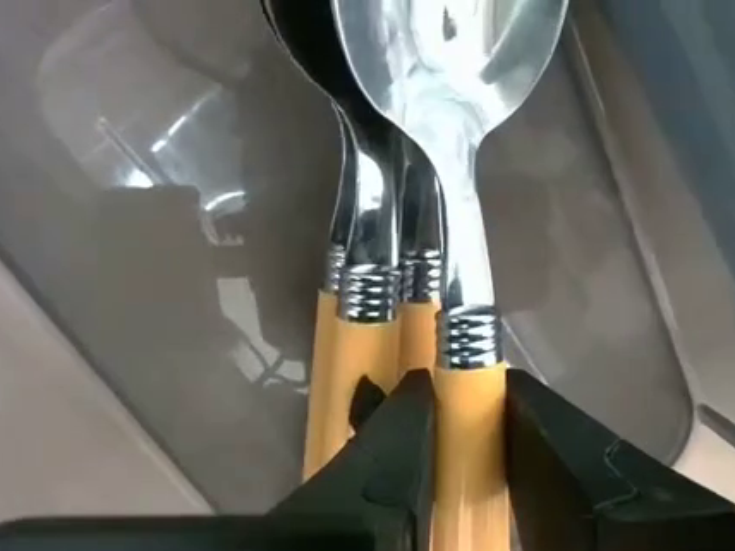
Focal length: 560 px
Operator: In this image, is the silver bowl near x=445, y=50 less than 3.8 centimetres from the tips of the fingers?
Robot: no
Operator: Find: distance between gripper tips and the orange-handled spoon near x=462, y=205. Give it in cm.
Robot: about 3.8 centimetres
